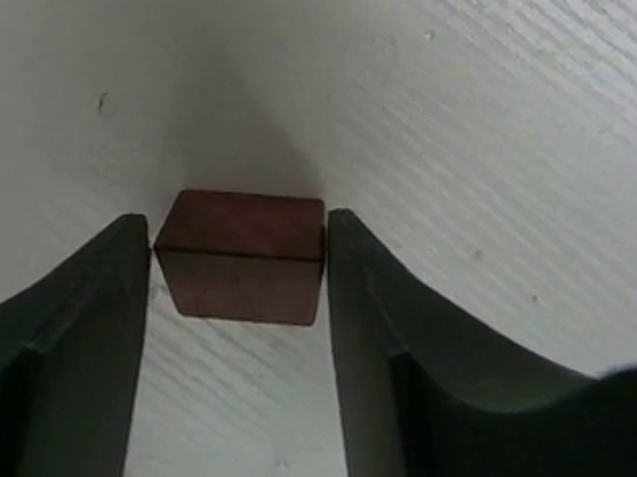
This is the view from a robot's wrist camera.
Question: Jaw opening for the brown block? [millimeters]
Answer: Approx. 30 millimeters.

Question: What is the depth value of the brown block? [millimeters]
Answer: Approx. 143 millimeters.

